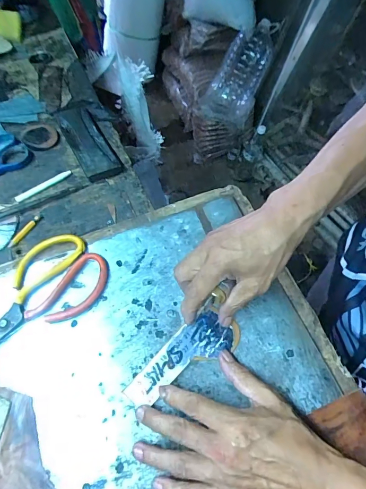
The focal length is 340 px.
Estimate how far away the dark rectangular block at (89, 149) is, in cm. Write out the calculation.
Endpoints: (66, 108), (109, 177)
Actual span ≈ 12.7 cm
Apparent span = √((109 − 66)² + (177 − 108)²) = 81 px
Distance from the camera = focal length × actual span ÷ apparent span = 340 × 12.7 ÷ 81 = 53.3 cm
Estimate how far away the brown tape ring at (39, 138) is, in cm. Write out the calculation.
Endpoints: (19, 137), (60, 137)
Actual span ≈ 6.4 cm
Apparent span = 60 − 19 = 41 px
Distance from the camera = focal length × actual span ÷ apparent span = 340 × 6.4 ÷ 41 = 53.1 cm
